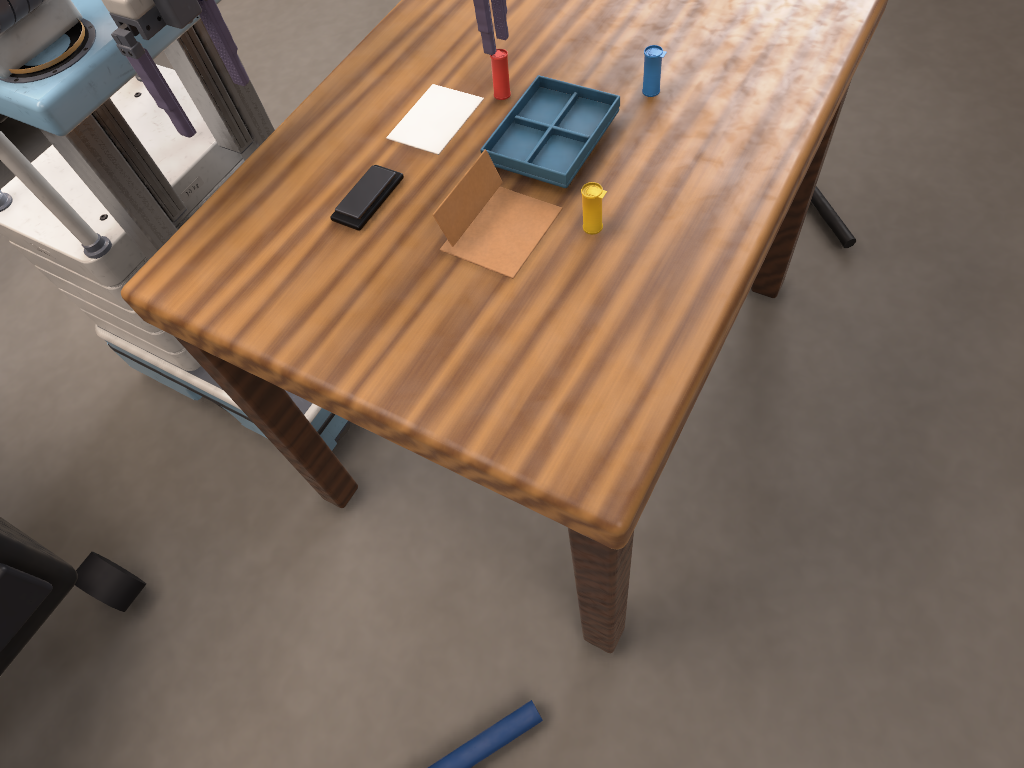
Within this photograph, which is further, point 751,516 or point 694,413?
point 694,413

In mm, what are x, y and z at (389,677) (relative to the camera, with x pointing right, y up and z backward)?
(-257, -617, -1496)

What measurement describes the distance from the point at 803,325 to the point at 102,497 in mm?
1830

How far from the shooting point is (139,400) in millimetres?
1938

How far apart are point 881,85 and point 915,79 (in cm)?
10.6

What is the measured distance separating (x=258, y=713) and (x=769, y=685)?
1046mm

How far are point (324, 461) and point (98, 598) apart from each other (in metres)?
0.565

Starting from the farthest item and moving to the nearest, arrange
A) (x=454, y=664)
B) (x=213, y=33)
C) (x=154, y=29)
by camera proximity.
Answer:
(x=454, y=664) → (x=213, y=33) → (x=154, y=29)

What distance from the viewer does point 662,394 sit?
0.837 metres

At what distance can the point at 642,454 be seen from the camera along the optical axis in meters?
0.801

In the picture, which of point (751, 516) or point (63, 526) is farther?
point (63, 526)

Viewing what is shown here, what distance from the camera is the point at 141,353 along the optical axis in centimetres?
173.7

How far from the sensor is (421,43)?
124.4 centimetres

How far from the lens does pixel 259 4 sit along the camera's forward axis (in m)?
2.882

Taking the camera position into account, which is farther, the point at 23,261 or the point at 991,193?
the point at 23,261

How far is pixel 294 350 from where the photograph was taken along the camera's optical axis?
0.932 metres

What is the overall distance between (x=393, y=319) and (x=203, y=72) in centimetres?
70.2

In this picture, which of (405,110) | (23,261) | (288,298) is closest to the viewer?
(288,298)

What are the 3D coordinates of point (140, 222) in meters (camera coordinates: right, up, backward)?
(-0.666, 0.289, -1.276)

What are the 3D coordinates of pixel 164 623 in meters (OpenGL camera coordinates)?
(-0.786, -0.542, -1.611)

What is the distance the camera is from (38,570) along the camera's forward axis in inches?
54.15

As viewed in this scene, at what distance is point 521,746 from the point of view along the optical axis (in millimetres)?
1401

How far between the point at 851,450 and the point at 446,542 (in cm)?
95.3
